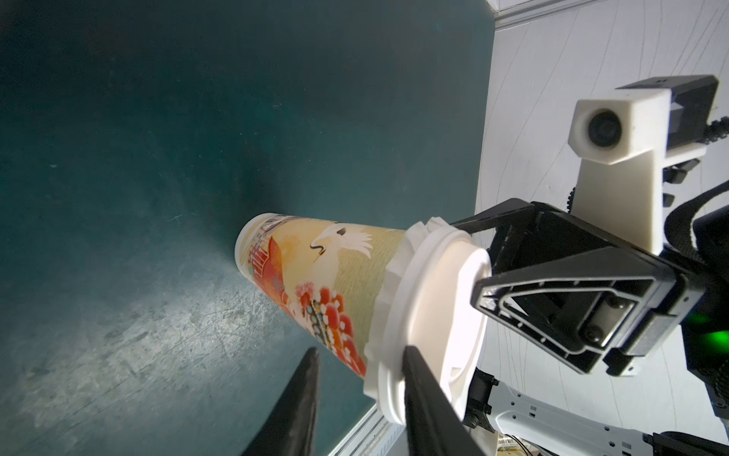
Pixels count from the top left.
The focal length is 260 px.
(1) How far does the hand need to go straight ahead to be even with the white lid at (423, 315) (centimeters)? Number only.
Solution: 0.9
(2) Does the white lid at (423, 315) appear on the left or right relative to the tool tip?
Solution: right
